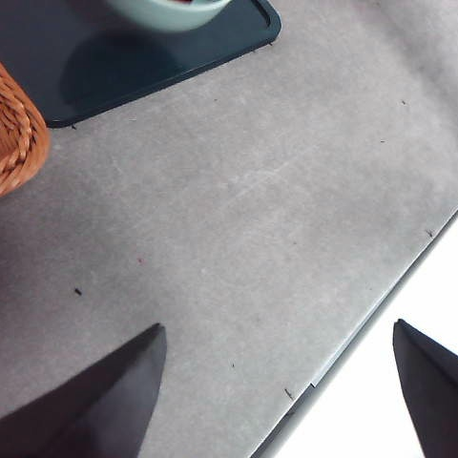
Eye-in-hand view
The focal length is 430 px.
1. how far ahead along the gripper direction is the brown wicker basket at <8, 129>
Approximately 14.2 centimetres.
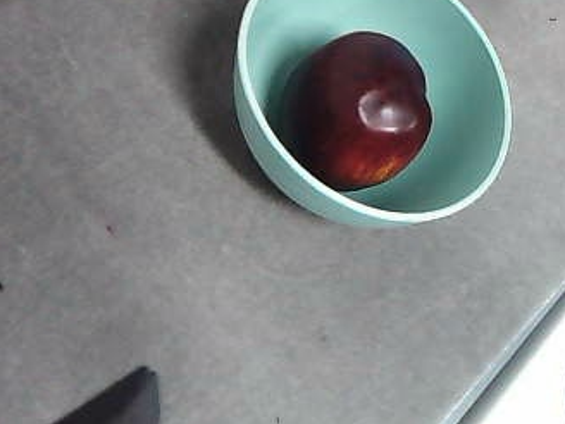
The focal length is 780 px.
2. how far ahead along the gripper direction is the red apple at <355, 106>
Approximately 18.8 centimetres.
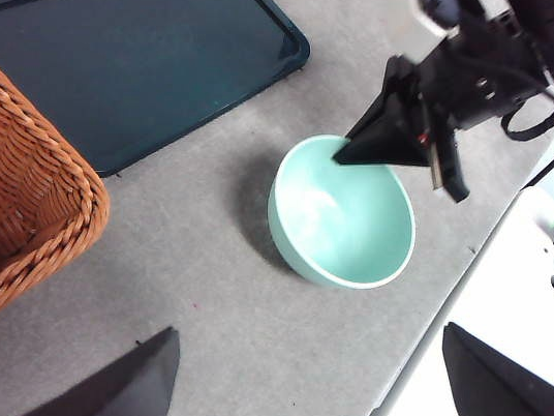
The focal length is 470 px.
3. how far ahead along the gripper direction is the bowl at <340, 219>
Approximately 28.3 centimetres.
